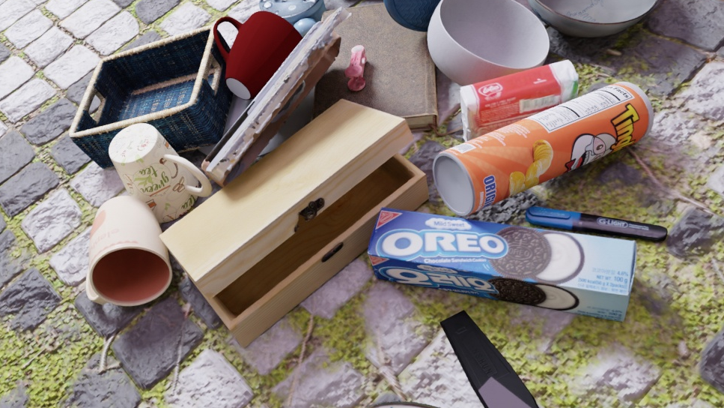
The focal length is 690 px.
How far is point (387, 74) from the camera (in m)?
0.814
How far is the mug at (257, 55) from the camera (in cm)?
82.8
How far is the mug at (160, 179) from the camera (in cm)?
77.8
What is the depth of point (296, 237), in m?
0.628
